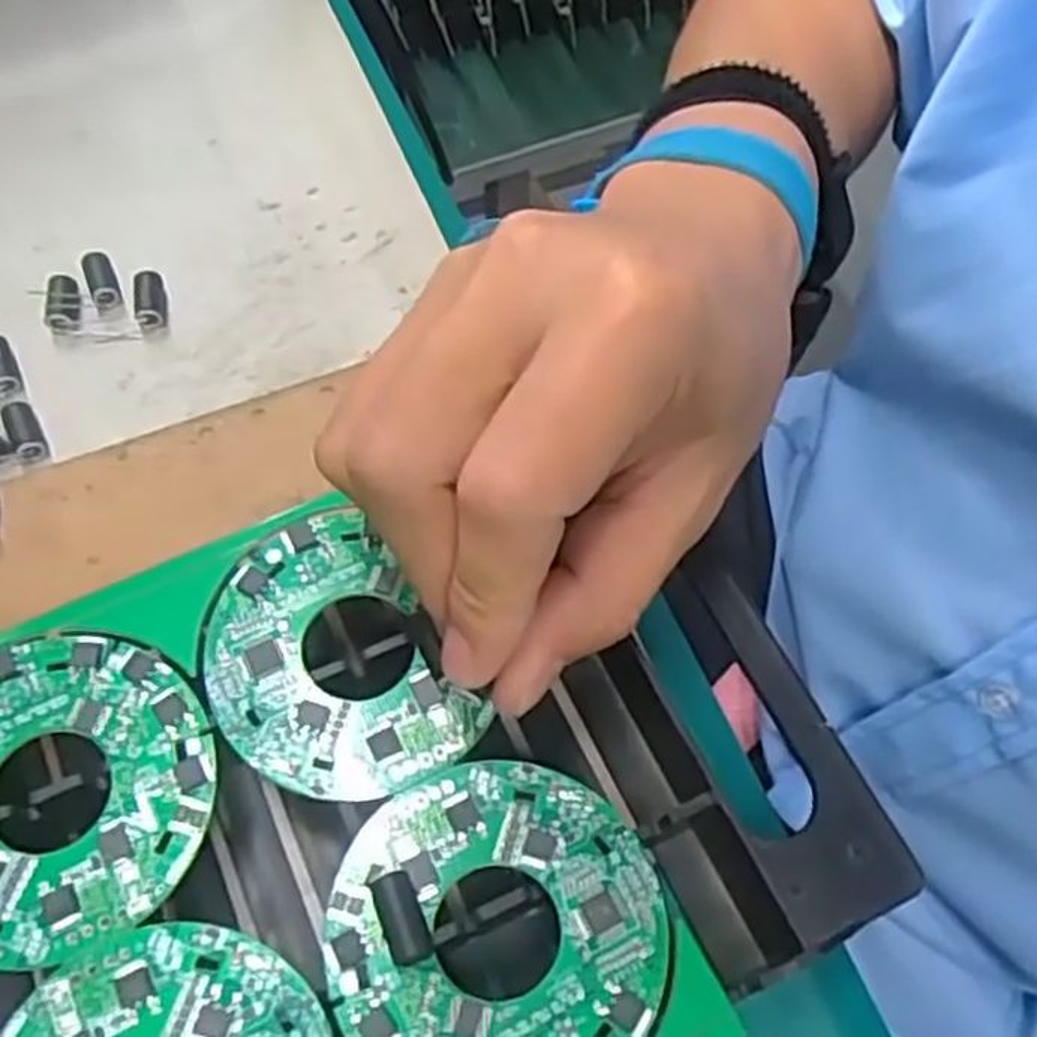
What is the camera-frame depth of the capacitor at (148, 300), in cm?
32.2
